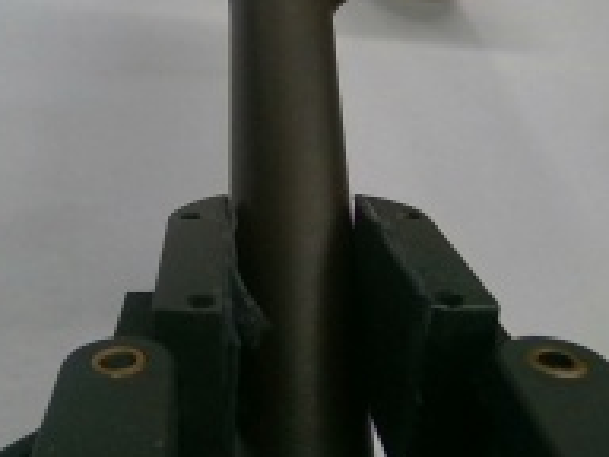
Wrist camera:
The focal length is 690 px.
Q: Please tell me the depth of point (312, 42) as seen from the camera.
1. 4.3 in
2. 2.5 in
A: 1.
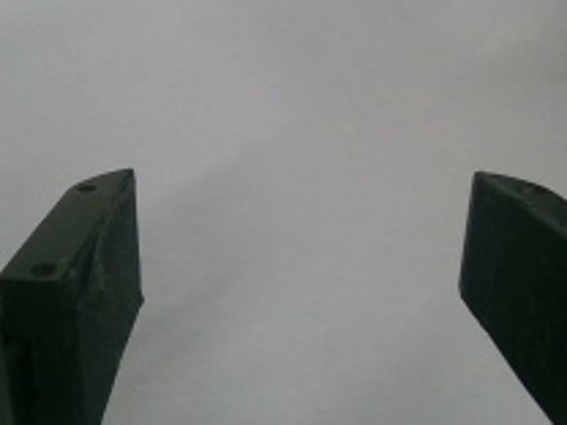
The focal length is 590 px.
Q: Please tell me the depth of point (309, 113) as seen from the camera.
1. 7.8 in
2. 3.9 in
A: 1.
